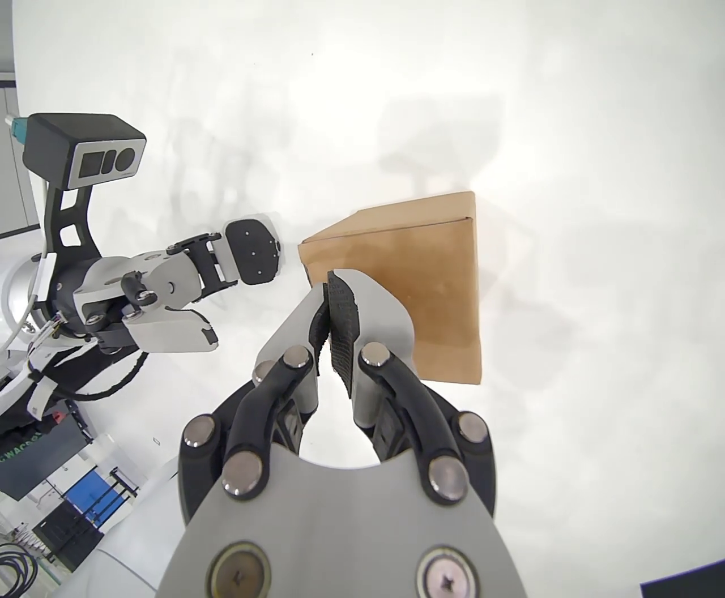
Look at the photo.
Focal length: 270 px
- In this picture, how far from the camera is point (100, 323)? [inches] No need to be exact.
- About 6 in.
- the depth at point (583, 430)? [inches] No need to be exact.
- About 8 in.
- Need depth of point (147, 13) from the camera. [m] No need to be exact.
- About 0.20 m.
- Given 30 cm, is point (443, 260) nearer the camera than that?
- Yep.
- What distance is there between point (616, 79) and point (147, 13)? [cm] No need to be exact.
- About 33 cm.
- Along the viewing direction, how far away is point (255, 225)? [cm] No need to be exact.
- About 23 cm.
